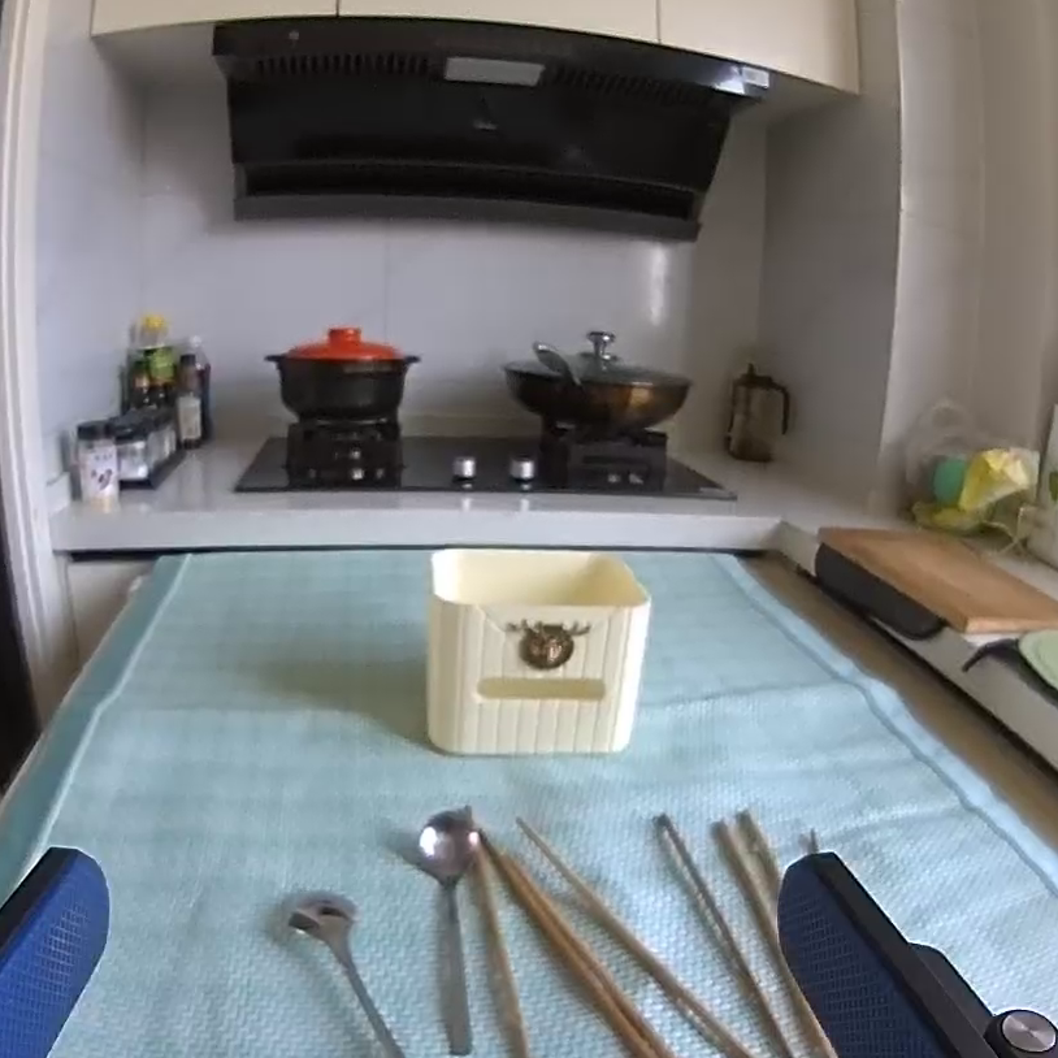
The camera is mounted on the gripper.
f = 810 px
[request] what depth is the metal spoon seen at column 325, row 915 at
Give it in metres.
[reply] 0.438
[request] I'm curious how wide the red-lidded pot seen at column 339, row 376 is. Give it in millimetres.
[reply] 200
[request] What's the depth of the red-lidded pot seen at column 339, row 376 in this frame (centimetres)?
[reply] 120.1
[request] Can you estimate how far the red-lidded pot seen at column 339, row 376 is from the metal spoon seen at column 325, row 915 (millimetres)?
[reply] 949
